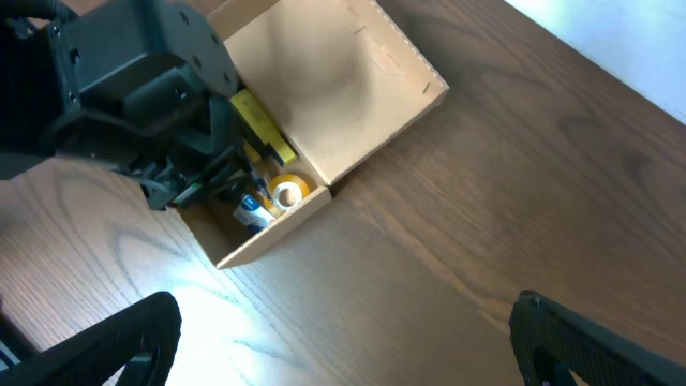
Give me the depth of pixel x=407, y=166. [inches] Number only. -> 17.4
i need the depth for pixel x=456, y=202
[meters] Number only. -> 0.434
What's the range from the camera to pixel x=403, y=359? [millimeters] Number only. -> 408
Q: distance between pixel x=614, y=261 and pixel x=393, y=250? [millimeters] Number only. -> 267
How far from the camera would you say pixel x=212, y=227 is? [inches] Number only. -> 15.3
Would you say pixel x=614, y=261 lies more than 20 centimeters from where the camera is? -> yep
